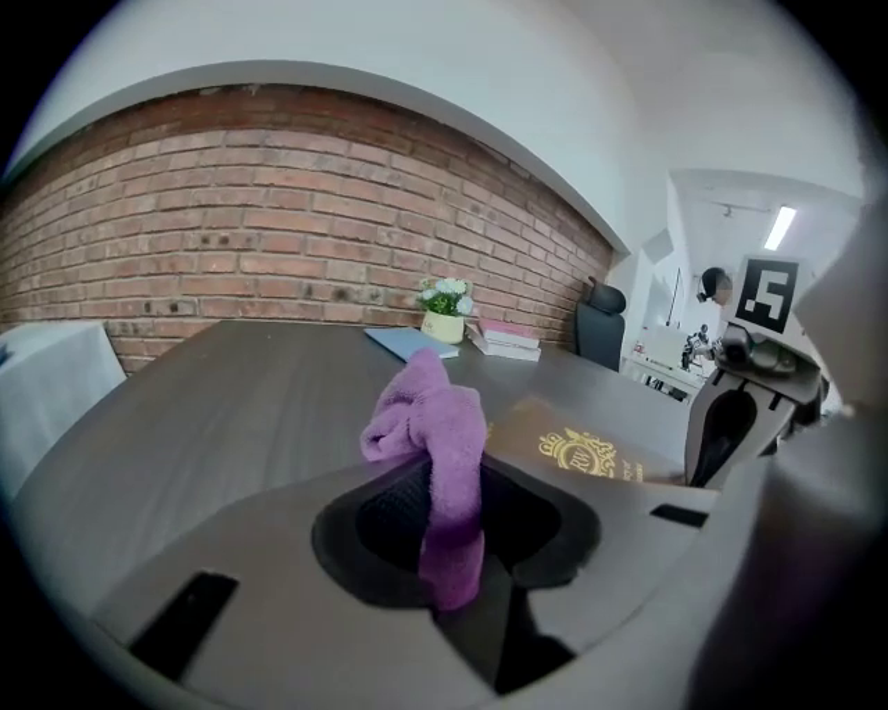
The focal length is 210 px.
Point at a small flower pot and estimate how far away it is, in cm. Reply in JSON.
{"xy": [446, 329], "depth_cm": 56.7}
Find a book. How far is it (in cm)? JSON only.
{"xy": [403, 341], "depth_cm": 48.0}
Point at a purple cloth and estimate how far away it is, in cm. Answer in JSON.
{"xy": [421, 412], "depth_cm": 9.8}
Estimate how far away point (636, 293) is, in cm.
107.1
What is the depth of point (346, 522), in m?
0.04
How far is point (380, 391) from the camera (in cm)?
27.5
